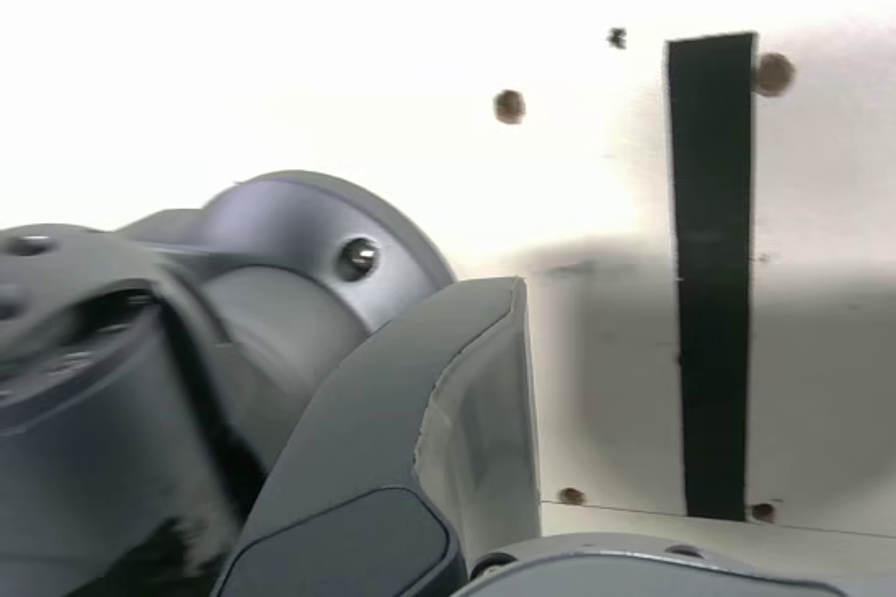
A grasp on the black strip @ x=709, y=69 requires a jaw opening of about 1.9 cm.
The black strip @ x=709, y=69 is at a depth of 14.9 cm.
